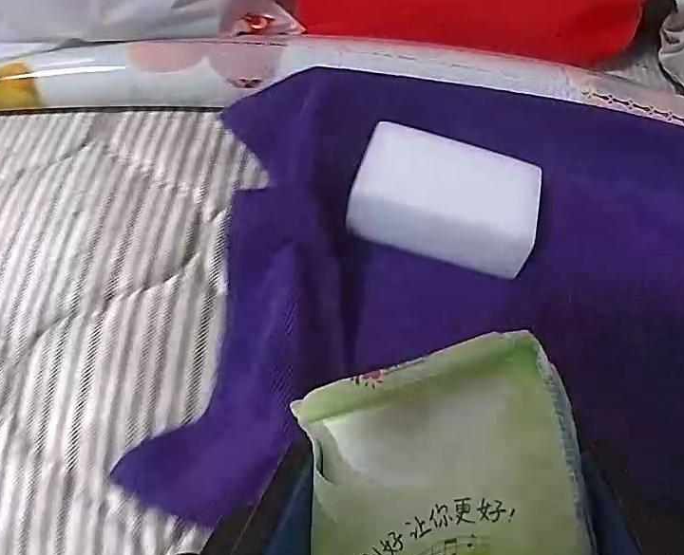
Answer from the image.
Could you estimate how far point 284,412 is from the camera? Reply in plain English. Seen from the camera, point 284,412 lies at a depth of 18.0 cm.
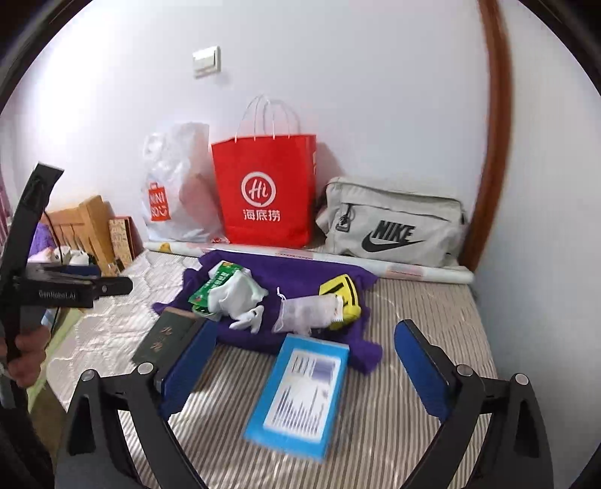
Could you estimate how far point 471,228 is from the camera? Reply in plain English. Seen from the camera, point 471,228 lies at a depth of 56.8 cm.
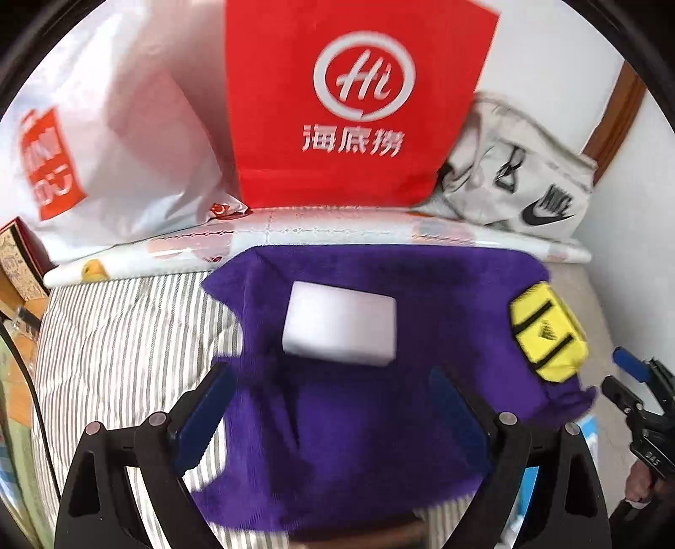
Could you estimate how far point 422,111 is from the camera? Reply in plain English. Seen from the camera, point 422,111 lies at a depth of 18.9 cm.
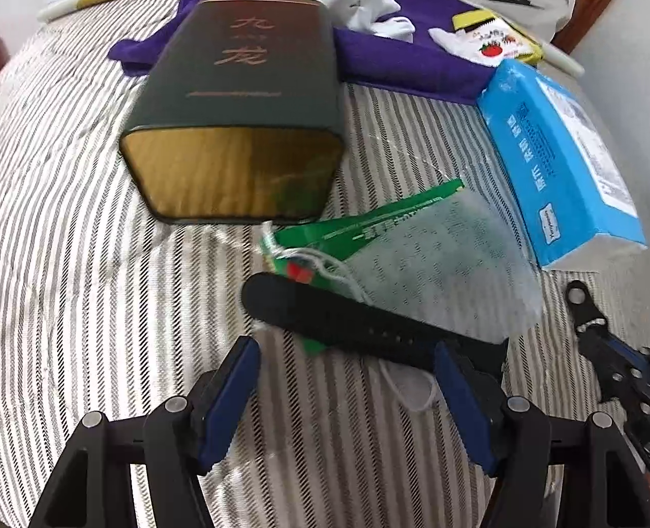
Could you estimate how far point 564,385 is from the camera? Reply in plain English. Seen from the camera, point 564,385 lies at a depth of 14.2 cm.
